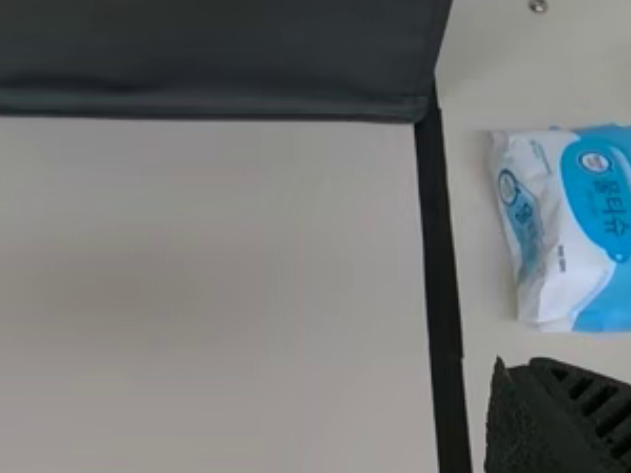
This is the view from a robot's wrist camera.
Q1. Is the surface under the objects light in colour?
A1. Yes, it is.

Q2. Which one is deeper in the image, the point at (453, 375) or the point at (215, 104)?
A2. the point at (215, 104)

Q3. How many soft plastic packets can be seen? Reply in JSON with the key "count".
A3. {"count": 1}

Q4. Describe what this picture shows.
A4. A pale surface is crossed by a black strip, with a dark panel at the top left, a blue and white soft packet on the right, and a dark ridged gripper part in the lower right corner.

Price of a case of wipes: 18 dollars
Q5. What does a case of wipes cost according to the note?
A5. A case of wipes costs 18 dollars.

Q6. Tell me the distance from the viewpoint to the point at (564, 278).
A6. 0.445 m

